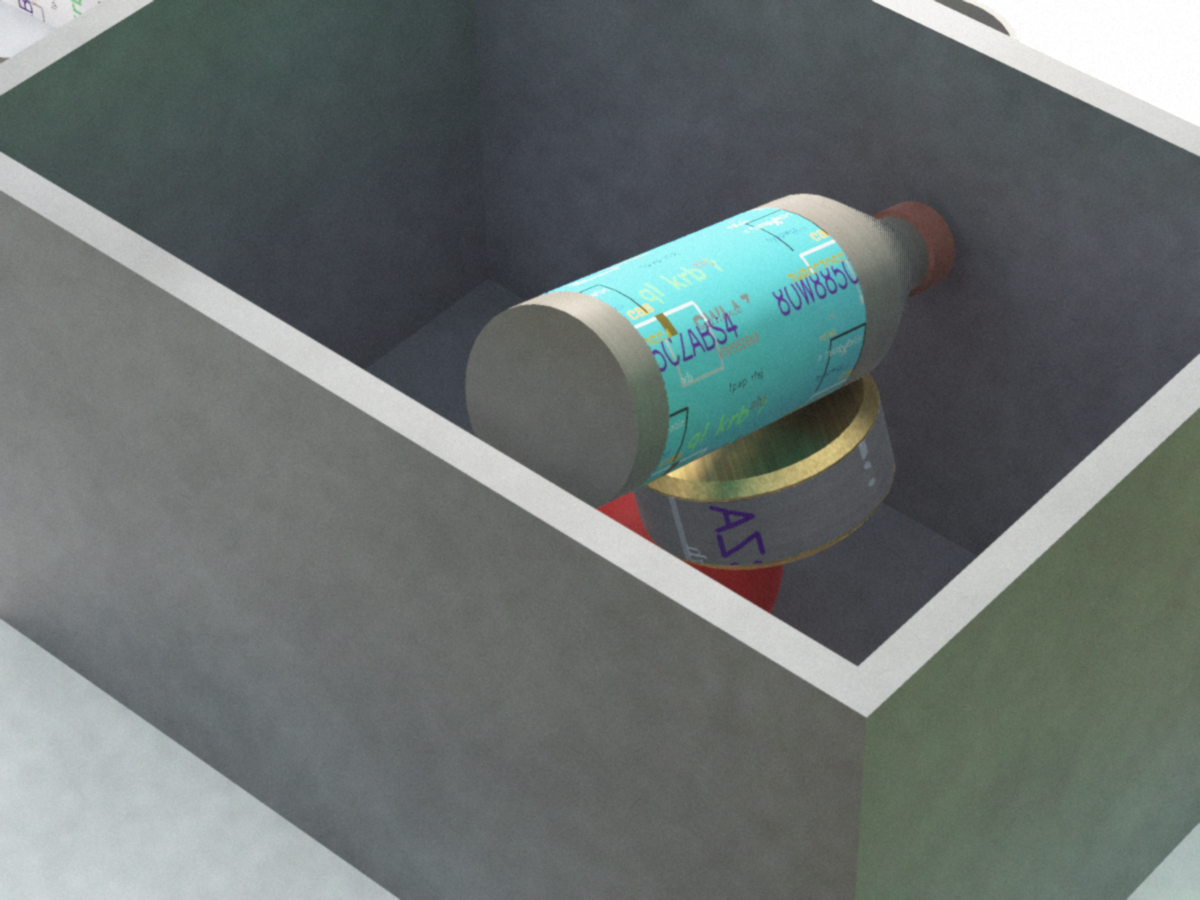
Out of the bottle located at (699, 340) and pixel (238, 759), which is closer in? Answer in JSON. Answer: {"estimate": "bottle located at (699, 340)"}
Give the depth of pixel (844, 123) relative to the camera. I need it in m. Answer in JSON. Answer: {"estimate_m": 1.109}
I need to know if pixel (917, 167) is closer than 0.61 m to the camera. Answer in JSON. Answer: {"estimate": false}
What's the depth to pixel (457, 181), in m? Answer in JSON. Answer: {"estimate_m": 1.255}
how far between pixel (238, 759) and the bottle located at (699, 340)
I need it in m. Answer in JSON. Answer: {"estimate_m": 0.251}
